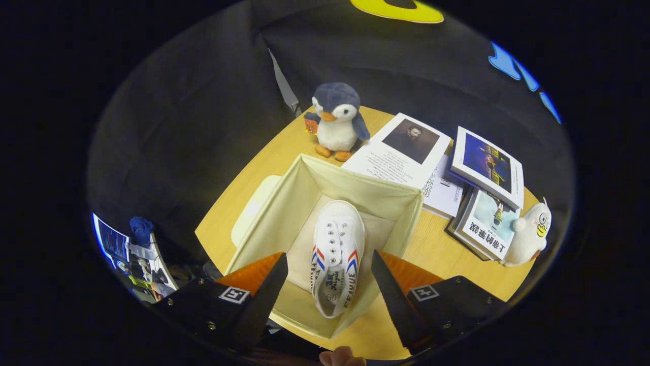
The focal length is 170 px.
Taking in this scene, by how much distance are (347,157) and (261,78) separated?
30.68 inches

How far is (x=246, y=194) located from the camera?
0.48 meters

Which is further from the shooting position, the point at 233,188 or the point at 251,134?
the point at 251,134

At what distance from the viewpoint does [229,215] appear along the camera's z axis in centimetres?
45.9

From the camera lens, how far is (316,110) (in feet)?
1.05

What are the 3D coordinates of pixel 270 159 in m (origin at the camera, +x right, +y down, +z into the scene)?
(-0.200, -0.114, 0.524)

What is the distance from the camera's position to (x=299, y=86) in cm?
76.1

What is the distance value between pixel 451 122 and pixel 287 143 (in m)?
0.58

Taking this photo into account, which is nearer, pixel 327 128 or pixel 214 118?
pixel 327 128

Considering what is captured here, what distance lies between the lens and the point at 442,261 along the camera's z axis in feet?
0.91

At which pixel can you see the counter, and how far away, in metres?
[442, 249], 0.291 metres

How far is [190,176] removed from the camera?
0.68 m

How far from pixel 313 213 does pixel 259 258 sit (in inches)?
6.94

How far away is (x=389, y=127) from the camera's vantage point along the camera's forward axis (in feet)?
1.30

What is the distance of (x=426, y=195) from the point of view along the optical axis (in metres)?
0.33

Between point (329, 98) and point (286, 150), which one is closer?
point (329, 98)

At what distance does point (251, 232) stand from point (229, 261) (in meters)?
0.30

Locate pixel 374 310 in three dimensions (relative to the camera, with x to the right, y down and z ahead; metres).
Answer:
(0.097, 0.303, 0.262)
